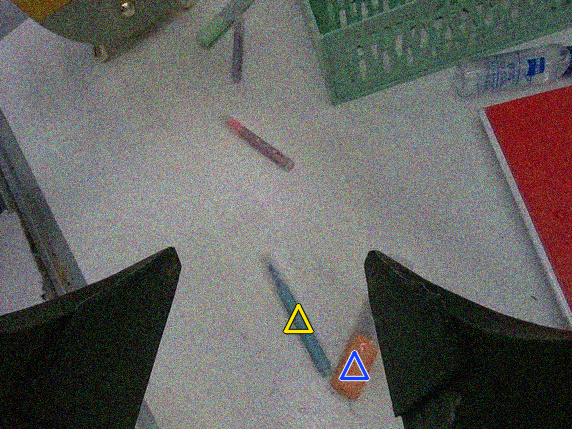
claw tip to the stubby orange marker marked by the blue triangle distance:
160 mm
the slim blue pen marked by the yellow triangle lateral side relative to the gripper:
right
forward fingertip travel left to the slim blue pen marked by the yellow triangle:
42 mm
